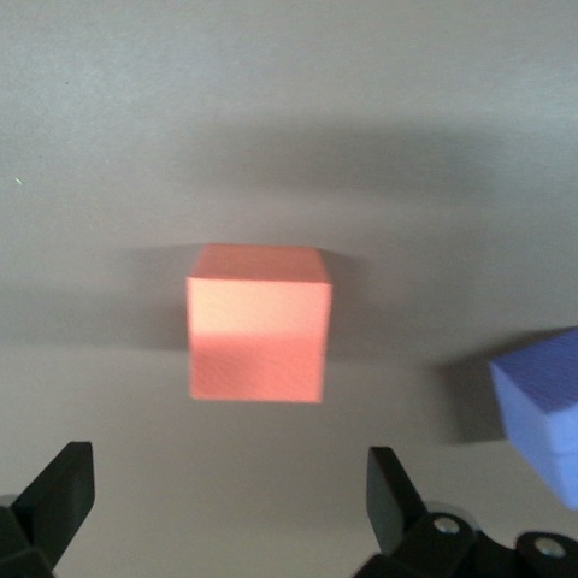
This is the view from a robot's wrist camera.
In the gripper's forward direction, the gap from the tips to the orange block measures 41 mm.
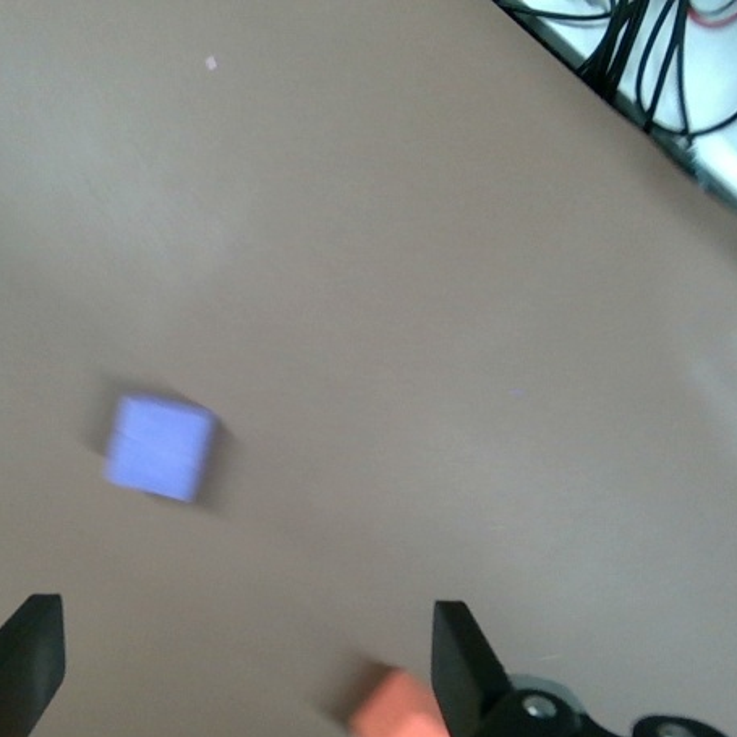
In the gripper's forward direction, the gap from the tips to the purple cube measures 286 mm.
